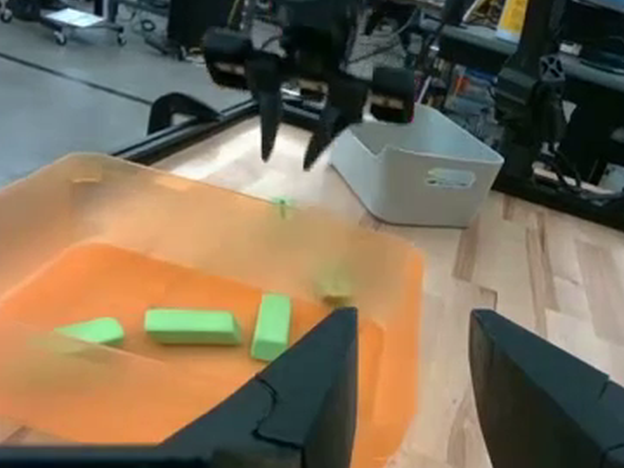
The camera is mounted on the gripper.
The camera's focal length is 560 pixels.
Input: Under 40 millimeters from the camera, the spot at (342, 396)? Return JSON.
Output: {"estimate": false}
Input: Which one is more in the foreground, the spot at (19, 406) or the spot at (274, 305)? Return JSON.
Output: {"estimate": "spot at (19, 406)"}
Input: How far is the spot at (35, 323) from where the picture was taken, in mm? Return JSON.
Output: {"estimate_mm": 326}
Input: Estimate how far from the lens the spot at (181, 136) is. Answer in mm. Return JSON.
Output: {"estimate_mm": 581}
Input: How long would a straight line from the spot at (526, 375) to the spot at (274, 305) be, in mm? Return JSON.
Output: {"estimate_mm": 291}
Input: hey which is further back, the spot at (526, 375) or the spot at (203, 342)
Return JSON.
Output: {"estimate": "spot at (203, 342)"}
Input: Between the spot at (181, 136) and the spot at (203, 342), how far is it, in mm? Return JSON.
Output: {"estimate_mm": 306}
